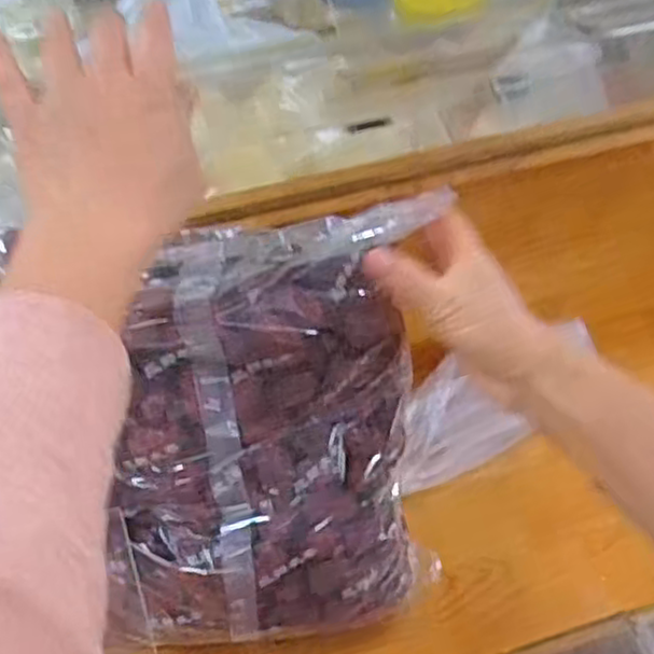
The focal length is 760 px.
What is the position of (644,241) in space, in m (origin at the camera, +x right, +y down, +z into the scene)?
(0.287, -0.077, 0.682)

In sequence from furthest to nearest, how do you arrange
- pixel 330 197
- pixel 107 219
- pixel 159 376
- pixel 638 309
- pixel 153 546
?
pixel 638 309, pixel 330 197, pixel 153 546, pixel 159 376, pixel 107 219

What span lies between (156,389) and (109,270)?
0.138m

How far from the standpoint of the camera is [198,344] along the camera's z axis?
0.420 m

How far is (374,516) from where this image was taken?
492mm

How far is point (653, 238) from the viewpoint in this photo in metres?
0.678

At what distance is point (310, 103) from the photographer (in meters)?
0.673

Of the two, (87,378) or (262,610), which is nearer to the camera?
(87,378)

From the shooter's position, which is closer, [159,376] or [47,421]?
[47,421]

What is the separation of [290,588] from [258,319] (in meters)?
0.179

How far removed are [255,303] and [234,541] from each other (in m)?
0.151

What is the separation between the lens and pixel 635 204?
65.9 centimetres

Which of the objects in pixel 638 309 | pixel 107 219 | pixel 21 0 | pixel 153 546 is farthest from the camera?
pixel 21 0

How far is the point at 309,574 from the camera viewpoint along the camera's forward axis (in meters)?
0.480

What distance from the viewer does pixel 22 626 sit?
178 millimetres

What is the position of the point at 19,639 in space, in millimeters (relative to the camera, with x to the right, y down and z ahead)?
(-70, 71, 176)

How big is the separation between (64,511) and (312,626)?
32.5 centimetres

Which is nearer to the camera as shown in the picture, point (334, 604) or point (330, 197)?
point (334, 604)

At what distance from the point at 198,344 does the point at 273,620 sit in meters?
0.195

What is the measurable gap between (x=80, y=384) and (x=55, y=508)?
0.046m

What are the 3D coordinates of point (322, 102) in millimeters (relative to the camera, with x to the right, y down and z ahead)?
(-4, -202, 678)

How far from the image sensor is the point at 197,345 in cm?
42.1

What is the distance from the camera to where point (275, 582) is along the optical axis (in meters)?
0.474
